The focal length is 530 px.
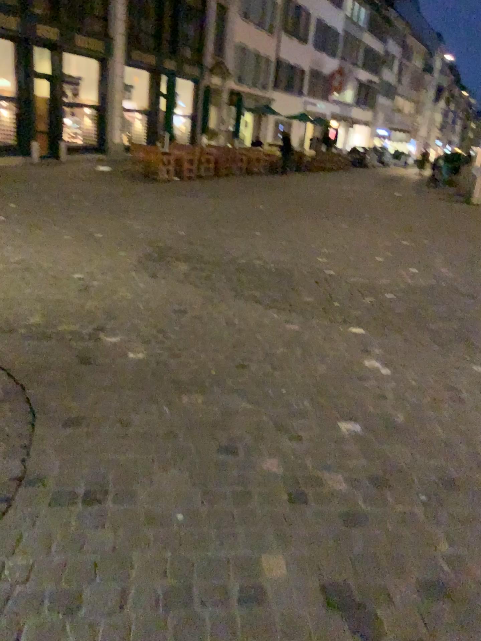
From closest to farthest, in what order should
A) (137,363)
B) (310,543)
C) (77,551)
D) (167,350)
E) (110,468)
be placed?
(77,551) < (310,543) < (110,468) < (137,363) < (167,350)

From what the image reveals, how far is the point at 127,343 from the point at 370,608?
6.96 feet

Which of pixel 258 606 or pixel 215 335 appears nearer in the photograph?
pixel 258 606

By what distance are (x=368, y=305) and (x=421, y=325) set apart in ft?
1.63

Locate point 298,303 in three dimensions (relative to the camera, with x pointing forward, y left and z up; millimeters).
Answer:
(4242, -467, 84)

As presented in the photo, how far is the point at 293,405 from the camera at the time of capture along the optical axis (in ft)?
8.58

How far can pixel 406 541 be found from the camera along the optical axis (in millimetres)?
1790

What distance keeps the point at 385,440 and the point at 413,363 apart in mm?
995

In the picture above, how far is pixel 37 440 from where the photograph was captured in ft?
7.17

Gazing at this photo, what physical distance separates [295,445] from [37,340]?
5.76 feet

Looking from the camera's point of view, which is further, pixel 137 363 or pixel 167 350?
pixel 167 350

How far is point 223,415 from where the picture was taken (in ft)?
8.13

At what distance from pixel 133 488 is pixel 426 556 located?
102 centimetres

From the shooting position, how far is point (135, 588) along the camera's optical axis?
4.94 ft

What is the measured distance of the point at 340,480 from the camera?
2.07 metres

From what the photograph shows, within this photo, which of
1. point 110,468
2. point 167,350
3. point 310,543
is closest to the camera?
point 310,543

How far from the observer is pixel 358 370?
10.0 ft

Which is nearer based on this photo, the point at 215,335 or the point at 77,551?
the point at 77,551

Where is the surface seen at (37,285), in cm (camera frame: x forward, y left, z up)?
(428, 163, 23)

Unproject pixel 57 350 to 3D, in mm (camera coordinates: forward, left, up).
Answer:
(3061, 1047, -213)

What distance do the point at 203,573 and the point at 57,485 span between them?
662 mm

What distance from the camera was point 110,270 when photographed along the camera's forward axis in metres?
4.88

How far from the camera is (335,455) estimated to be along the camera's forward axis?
7.31 feet
